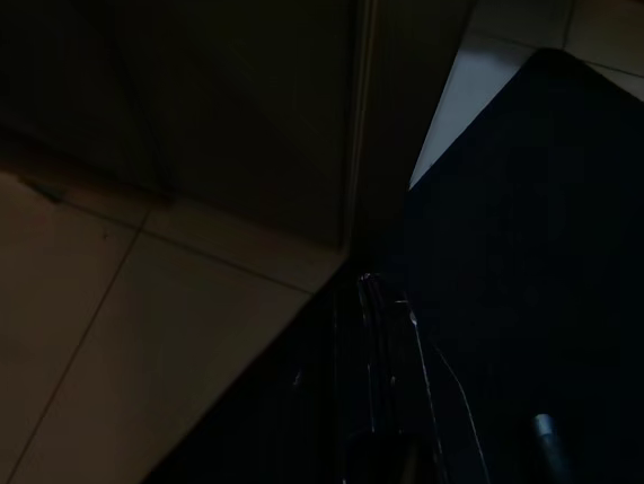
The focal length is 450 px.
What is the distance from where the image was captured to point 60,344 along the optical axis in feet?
2.41

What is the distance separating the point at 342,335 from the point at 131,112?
0.49m

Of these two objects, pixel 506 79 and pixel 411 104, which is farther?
pixel 506 79

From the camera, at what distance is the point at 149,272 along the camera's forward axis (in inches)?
30.71

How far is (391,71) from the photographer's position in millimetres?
278

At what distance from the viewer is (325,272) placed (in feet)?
2.47

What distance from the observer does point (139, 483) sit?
0.65 meters

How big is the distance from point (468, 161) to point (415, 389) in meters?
0.78

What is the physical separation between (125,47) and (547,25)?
2.708 ft

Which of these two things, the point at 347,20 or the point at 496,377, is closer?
the point at 347,20

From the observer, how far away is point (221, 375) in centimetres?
70.2

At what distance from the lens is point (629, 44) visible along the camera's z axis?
0.83 meters

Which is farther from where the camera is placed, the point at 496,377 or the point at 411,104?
the point at 496,377

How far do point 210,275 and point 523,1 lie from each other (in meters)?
0.82

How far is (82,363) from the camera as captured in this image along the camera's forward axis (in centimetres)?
72.2

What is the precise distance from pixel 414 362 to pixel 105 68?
440 millimetres

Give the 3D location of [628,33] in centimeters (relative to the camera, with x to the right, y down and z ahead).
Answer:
(59.4, -40.4, 83.4)

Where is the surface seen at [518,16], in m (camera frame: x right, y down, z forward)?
(0.393, -0.452, 0.869)

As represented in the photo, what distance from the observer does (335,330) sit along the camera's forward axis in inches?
3.18

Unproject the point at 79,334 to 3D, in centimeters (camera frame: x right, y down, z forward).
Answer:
(-40.1, 15.3, 74.0)

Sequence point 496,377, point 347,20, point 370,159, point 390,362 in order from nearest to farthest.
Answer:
point 390,362
point 347,20
point 370,159
point 496,377

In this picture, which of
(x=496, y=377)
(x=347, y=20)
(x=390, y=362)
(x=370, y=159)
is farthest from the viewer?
(x=496, y=377)

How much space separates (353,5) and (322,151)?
0.580ft
